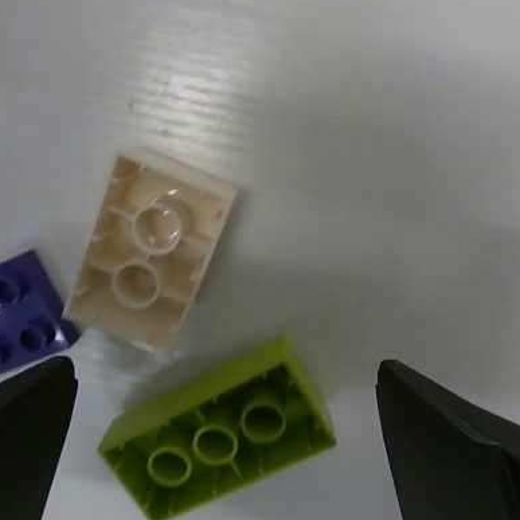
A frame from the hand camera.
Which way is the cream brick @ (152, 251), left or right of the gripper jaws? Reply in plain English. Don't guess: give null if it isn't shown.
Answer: Left, I think.
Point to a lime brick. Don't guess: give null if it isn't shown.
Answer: (219, 431)
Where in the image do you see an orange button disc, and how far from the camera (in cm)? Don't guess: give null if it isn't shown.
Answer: null
